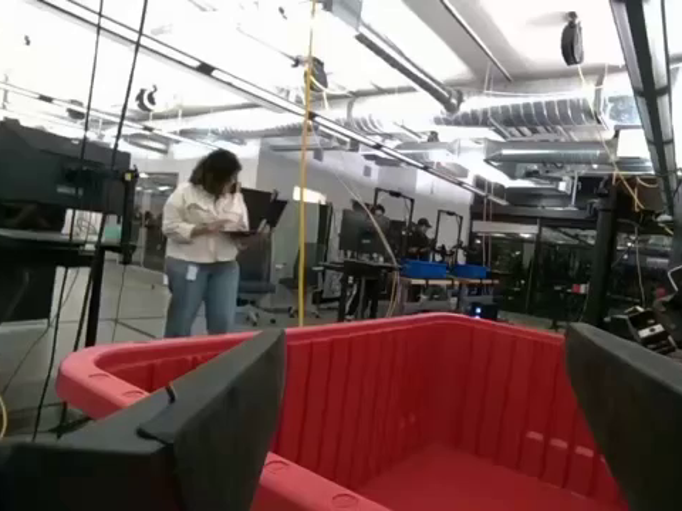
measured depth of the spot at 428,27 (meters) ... 3.68
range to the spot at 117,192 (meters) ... 2.46
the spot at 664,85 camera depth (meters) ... 2.54
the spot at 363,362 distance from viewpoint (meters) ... 0.53
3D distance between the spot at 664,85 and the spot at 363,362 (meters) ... 2.97
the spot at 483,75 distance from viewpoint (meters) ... 4.26
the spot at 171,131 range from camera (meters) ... 5.79
